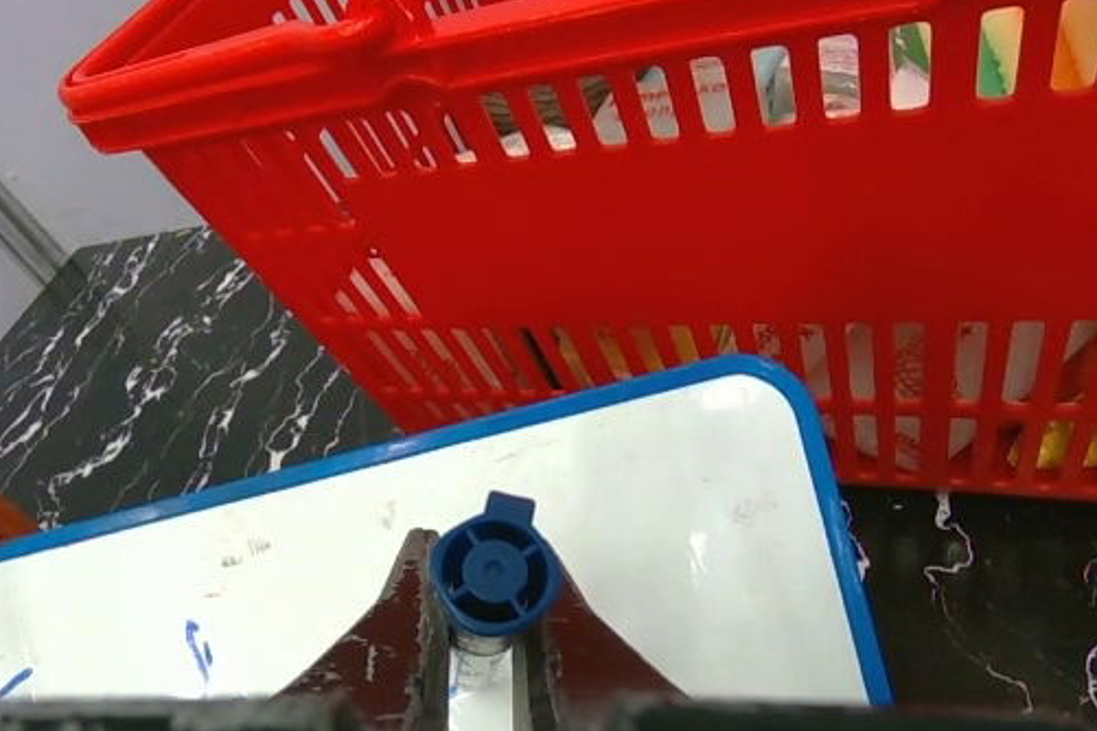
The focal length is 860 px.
- How much is the width of the blue end cap located at x=500, y=578?
- 0.6 inches.
- What's the camera depth reading for the blue end cap located at x=500, y=578?
a. 2.1 inches
b. 3.9 inches
c. 7.5 inches
- b.
